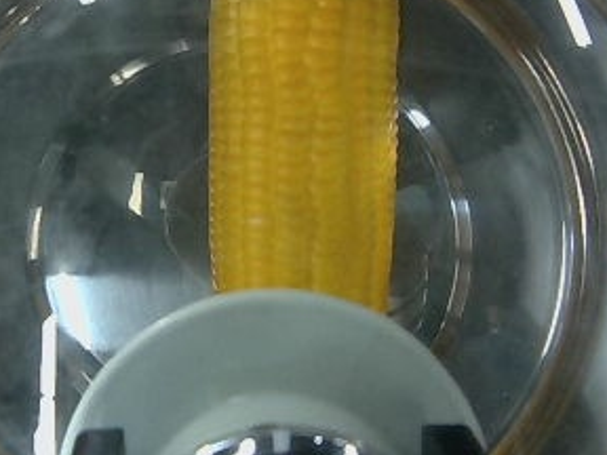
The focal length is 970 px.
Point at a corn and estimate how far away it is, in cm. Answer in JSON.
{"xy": [304, 24], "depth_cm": 23.4}
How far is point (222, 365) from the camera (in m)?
0.150
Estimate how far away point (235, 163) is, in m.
0.245
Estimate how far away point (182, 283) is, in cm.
29.2
